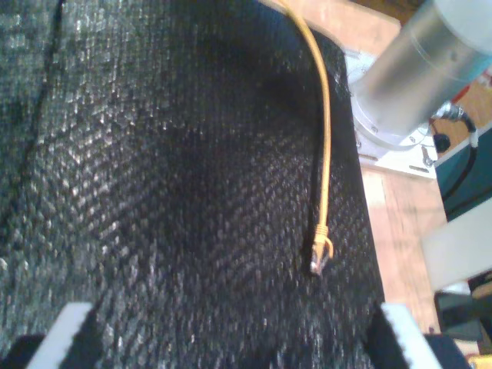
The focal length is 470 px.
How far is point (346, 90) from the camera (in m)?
0.49
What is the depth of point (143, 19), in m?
0.42
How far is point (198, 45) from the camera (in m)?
0.44
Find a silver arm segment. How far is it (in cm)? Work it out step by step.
Pixel: (415, 69)
Opposite edges: (399, 31), (454, 95)
Apparent span = √((454 - 399)² + (95 - 31)²) = 84 px
True span ≈ 9.4 cm
Distance = focal length × true span / apparent span = 470 × 9.4 / 84 = 52.6 cm
